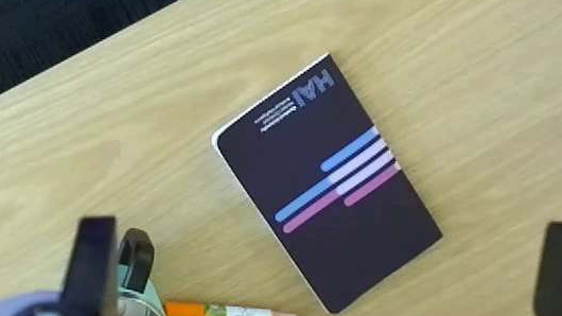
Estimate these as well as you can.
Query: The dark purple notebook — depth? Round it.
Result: 0.70 metres.
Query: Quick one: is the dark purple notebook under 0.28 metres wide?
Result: Yep.
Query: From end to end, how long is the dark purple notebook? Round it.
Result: 0.21 metres.
